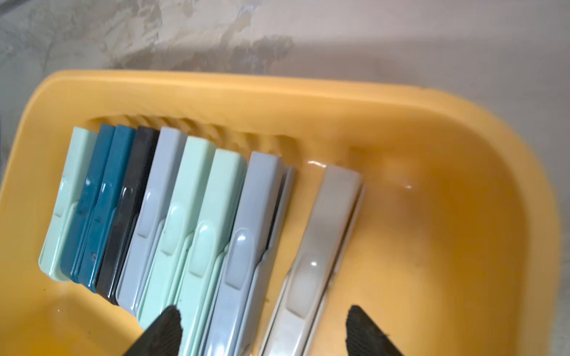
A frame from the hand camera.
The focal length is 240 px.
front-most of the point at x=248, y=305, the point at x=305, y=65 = point at x=248, y=305
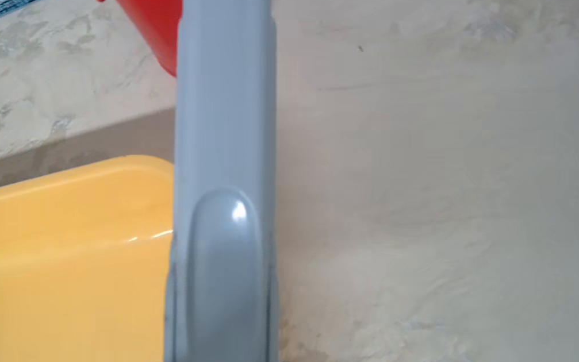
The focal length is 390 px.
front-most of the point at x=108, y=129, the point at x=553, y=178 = point at x=553, y=178
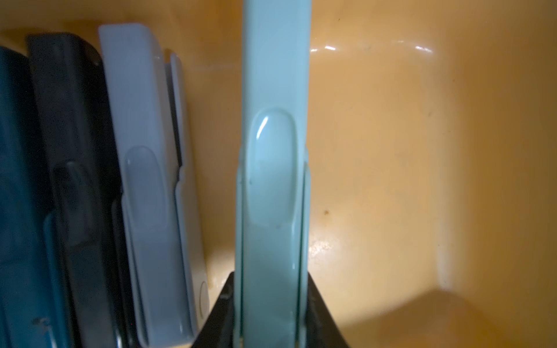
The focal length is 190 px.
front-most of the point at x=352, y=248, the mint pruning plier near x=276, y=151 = mint pruning plier near x=276, y=151
